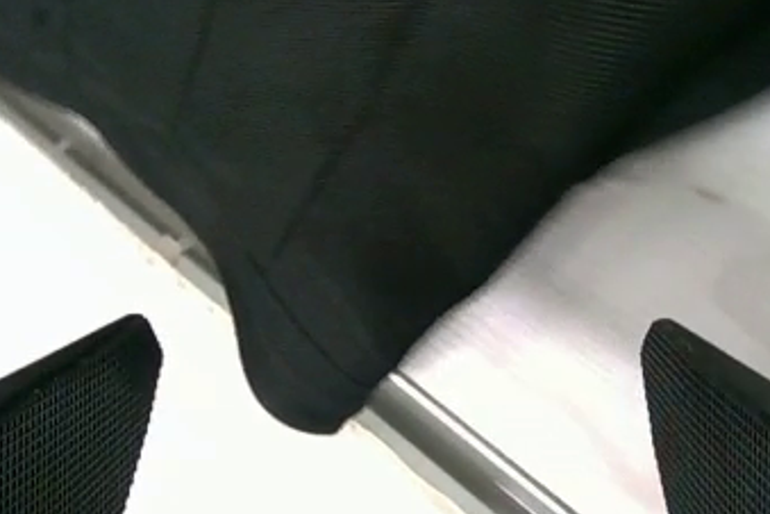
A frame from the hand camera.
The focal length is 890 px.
**Question:** Along the gripper's pointing direction, would the clothing at (389,19) lie beyond a 0.07 metres advance?
**Answer:** No.

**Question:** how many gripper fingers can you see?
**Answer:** there are two gripper fingers in view.

**Question:** What left-right shift would put the TCP in line with the clothing at (389,19)? In meters, please.
**Answer:** Left by 0.002 metres.

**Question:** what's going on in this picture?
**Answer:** a piece of dark fabric is draped over a shiny metal rail with pale surfaces on either side, and two textured gripper fingers poke in from the lower corners.

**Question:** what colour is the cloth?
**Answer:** black, or very dark

